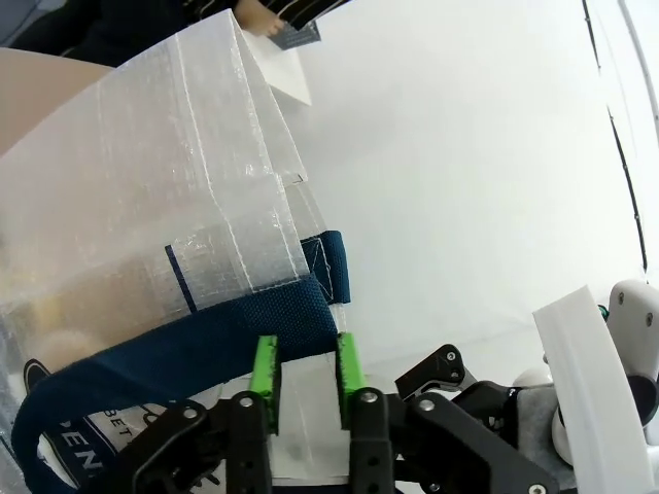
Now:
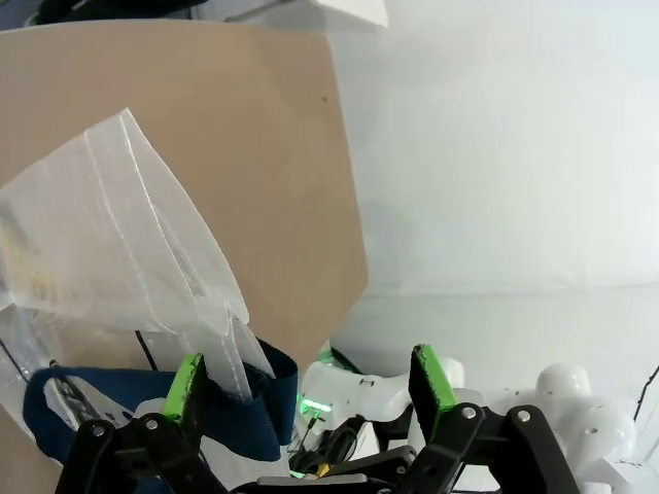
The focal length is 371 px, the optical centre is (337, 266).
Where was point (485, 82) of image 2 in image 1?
[408, 144]
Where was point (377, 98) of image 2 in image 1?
[309, 173]
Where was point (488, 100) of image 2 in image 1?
[413, 160]
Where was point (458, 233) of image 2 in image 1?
[404, 291]
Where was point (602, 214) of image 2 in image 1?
[537, 246]
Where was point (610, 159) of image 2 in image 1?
[534, 193]
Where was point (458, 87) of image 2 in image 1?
[384, 153]
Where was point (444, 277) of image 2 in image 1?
[397, 338]
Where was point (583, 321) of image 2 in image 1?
[541, 352]
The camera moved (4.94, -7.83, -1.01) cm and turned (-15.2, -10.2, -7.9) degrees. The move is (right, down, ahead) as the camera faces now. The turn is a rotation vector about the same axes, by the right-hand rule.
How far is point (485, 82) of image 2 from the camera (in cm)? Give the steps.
Same point in image 1: (408, 144)
Lens distortion: too large to triangulate
Estimated depth ≈ 93.3 cm
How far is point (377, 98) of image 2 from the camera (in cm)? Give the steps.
Same point in image 1: (309, 173)
Lens distortion: too large to triangulate
Estimated depth ≈ 105.7 cm
